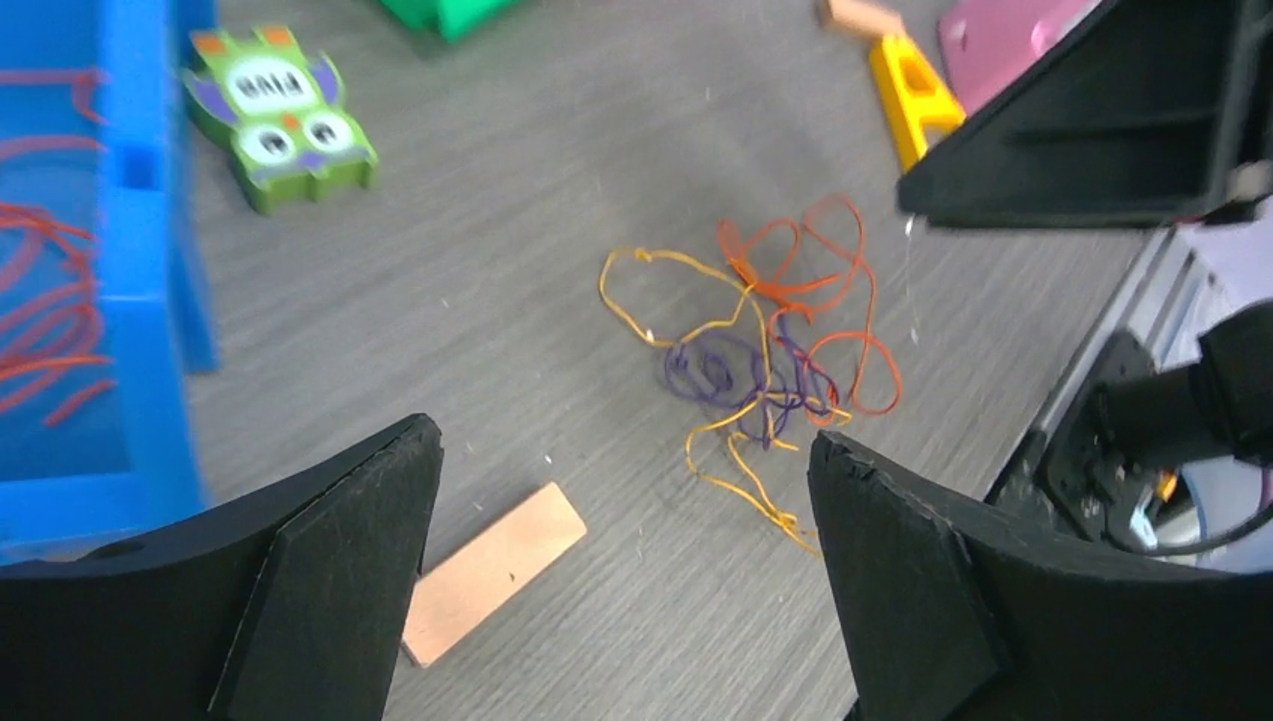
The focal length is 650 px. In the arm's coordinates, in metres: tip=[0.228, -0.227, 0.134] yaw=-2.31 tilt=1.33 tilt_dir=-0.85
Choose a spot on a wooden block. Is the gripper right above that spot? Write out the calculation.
Wooden block: at (515, 549)
Going straight down, the gripper lands at: (505, 524)
Error right in the picture: about 0.005 m
Error up in the picture: about -0.008 m
Picture right, in the arm's axes = (cos(yaw), sin(yaw)) = (cos(-2.31), sin(-2.31)) = (-0.674, -0.739)
Picture up, in the arm's axes = (-sin(yaw), cos(yaw)) = (0.739, -0.674)
Move = error right * picture right + error up * picture up = 0.005 * (-0.674, -0.739) + (-0.008) * (0.739, -0.674) = (-0.009, 0.002) m
Goal = tip + move = (0.228, -0.227) + (-0.009, 0.002) = (0.219, -0.225) m
Length of the move = sqrt((-0.009)^2 + 0.002^2) = 0.009 m
Lined up (within 0.02 m)? 0.009 < 0.02, so yes
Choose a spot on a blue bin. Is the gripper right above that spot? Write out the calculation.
Blue bin: at (108, 487)
Going straight down, the gripper lands at: (505, 524)
Error right in the picture: about -0.109 m
Error up in the picture: about -0.008 m (measured in the arm's xy plane; from this camera angle, the point appears above the landing spot)
Picture right, in the arm's axes = (cos(yaw), sin(yaw)) = (cos(-2.31), sin(-2.31)) = (-0.674, -0.739)
Picture up, in the arm's axes = (-sin(yaw), cos(yaw)) = (0.739, -0.674)
Move = error right * picture right + error up * picture up = -0.109 * (-0.674, -0.739) + (-0.008) * (0.739, -0.674) = (0.068, 0.086) m
Goal = tip + move = (0.228, -0.227) + (0.068, 0.086) = (0.296, -0.141) m
Length of the move = sqrt(0.068^2 + 0.086^2) = 0.110 m
Lined up (within 0.02 m)? 0.110 >= 0.02, so no
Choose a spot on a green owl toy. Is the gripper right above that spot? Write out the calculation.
Green owl toy: at (267, 93)
Going straight down, the gripper lands at: (505, 524)
Error right in the picture: about -0.111 m
Error up in the picture: about 0.153 m
Picture right, in the arm's axes = (cos(yaw), sin(yaw)) = (cos(-2.31), sin(-2.31)) = (-0.674, -0.739)
Picture up, in the arm's axes = (-sin(yaw), cos(yaw)) = (0.739, -0.674)
Move = error right * picture right + error up * picture up = -0.111 * (-0.674, -0.739) + 0.153 * (0.739, -0.674) = (0.188, -0.021) m
Goal = tip + move = (0.228, -0.227) + (0.188, -0.021) = (0.416, -0.248) m
Length of the move = sqrt(0.188^2 + (-0.021)^2) = 0.189 m
Lined up (within 0.02 m)? 0.189 >= 0.02, so no
